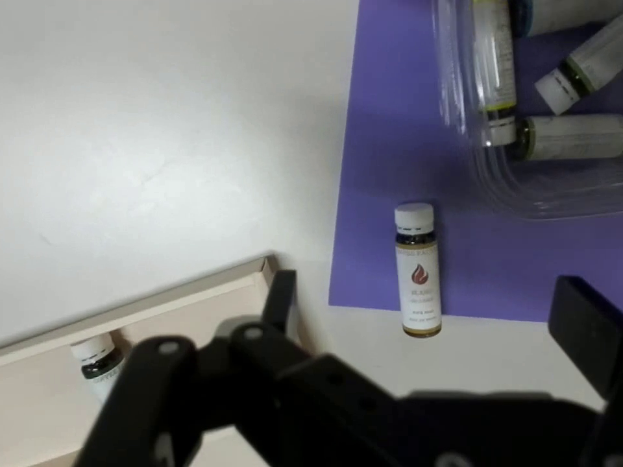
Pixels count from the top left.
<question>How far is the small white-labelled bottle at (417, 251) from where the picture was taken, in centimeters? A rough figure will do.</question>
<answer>Roughly 27 cm.</answer>
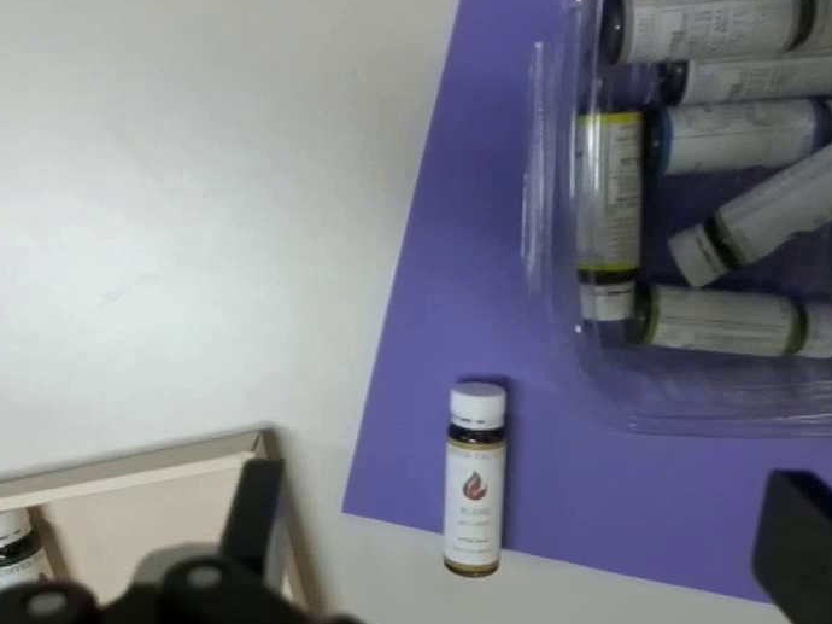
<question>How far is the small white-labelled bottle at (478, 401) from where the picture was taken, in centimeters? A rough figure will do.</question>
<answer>Roughly 35 cm.</answer>
